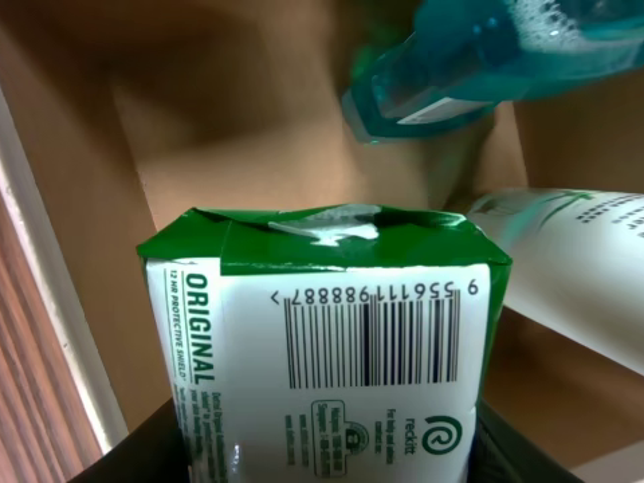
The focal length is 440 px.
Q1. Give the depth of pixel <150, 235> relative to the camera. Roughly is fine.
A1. 19 cm

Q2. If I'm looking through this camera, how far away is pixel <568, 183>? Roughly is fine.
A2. 18 cm

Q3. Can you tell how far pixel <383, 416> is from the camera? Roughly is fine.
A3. 7 cm

